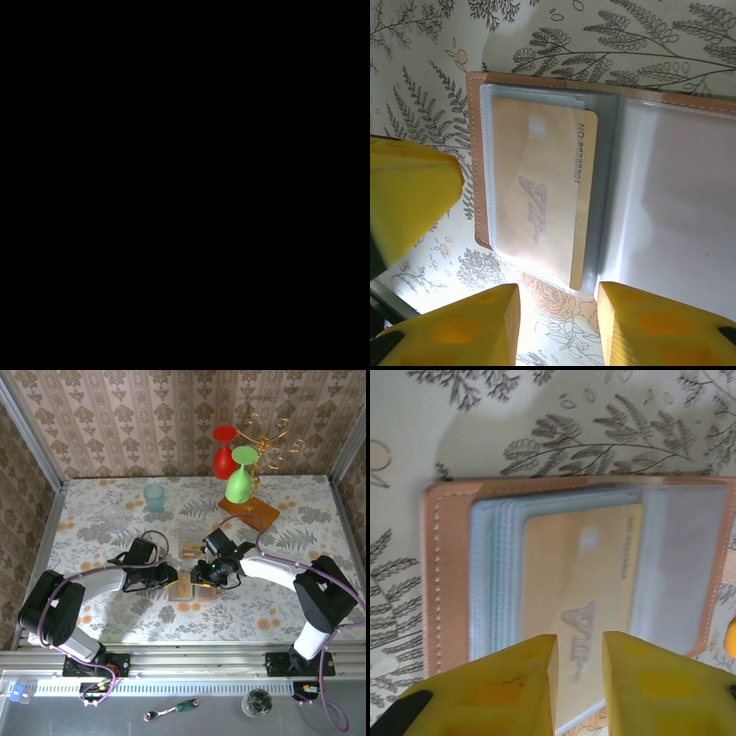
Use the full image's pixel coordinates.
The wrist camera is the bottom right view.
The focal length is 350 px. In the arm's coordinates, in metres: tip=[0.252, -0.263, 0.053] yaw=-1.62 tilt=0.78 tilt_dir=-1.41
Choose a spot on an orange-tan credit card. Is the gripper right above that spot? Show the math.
Orange-tan credit card: at (581, 566)
Where the gripper would land: (529, 616)
Offset right in the picture ≈ 0.022 m
Offset up in the picture ≈ 0.010 m
Picture right, in the arm's axes = (cos(yaw), sin(yaw)) = (cos(-1.62), sin(-1.62)) = (-0.049, -0.999)
Picture up, in the arm's axes = (-sin(yaw), cos(yaw)) = (0.999, -0.049)
Move = offset right × picture right + offset up × picture up = 0.022 × (-0.049, -0.999) + 0.010 × (0.999, -0.049) = (0.009, -0.022) m
Goal = tip + move = (0.252, -0.263) + (0.009, -0.022) = (0.261, -0.285) m
Distance to move = √(0.009² + (-0.022)²) = 0.024 m
Lined up (within 0.02 m)? 0.024 ≥ 0.02, so no
